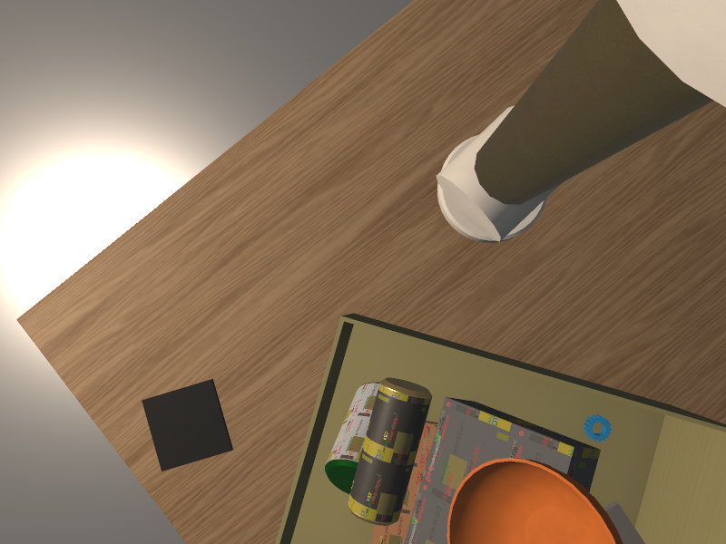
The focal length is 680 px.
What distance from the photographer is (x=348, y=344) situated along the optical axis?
32.91 inches

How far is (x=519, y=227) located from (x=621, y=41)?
51.7 centimetres

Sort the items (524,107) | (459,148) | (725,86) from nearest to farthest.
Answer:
(725,86), (524,107), (459,148)

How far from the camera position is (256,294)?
85.0 centimetres

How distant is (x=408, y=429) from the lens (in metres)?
0.644

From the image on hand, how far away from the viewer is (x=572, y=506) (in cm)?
63.2

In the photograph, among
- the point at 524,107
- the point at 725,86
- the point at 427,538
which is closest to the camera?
the point at 725,86

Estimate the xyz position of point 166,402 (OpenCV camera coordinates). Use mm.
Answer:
(-243, 161, 840)

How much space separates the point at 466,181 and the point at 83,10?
4.084ft

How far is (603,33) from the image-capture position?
311 millimetres

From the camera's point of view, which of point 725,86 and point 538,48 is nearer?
point 725,86

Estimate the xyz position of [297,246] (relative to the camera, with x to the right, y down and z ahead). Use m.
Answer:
(-0.082, -0.032, 0.850)

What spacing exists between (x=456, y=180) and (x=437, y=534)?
1.276 feet

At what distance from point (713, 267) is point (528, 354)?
24.9cm

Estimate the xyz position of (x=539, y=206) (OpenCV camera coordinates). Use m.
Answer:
(0.209, -0.078, 0.806)

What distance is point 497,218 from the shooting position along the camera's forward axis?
0.697 metres

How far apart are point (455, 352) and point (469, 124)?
34.9cm

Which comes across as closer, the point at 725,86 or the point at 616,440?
the point at 725,86

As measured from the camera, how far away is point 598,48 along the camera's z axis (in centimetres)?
32.1

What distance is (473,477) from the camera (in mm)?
657

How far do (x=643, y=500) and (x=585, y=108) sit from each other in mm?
612

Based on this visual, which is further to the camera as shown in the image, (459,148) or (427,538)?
(459,148)

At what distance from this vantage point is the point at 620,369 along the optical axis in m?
0.827
